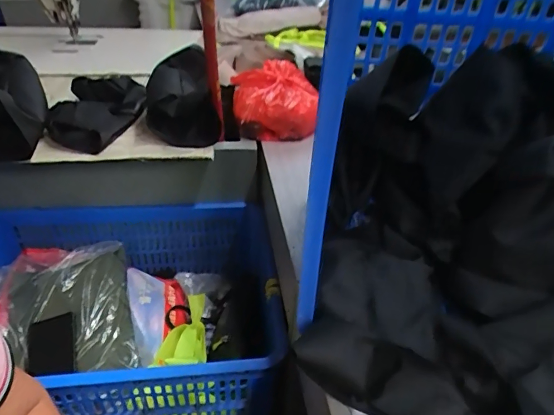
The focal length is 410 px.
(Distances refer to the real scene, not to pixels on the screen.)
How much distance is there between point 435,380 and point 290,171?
450 millimetres

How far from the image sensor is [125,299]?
31.97 inches

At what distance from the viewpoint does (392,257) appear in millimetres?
505

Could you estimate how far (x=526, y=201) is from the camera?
43.2cm

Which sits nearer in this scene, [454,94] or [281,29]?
[454,94]

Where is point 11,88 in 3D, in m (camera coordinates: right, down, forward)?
(-0.490, -0.221, 0.761)

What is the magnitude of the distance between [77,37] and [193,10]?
570 millimetres

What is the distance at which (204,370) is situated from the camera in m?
0.585

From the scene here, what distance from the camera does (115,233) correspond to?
2.990 feet

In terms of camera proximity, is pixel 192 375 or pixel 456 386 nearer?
pixel 456 386

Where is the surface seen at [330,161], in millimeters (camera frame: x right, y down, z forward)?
(49, -43, 379)

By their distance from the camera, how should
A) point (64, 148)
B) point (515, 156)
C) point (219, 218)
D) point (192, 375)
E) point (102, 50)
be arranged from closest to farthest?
point (515, 156) → point (192, 375) → point (64, 148) → point (219, 218) → point (102, 50)

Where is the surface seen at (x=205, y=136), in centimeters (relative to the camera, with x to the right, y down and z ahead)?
(-13.9, -13.9, 80.2)

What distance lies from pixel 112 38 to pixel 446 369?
1.339 metres

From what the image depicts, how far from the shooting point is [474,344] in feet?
1.351

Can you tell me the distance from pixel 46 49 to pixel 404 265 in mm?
1268

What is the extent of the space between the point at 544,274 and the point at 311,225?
0.253 m

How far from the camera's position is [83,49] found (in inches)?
51.58

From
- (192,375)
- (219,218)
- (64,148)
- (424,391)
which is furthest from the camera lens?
(219,218)

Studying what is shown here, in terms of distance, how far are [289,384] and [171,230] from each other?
429mm

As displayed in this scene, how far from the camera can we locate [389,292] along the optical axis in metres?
0.478

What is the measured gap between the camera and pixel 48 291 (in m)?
0.795
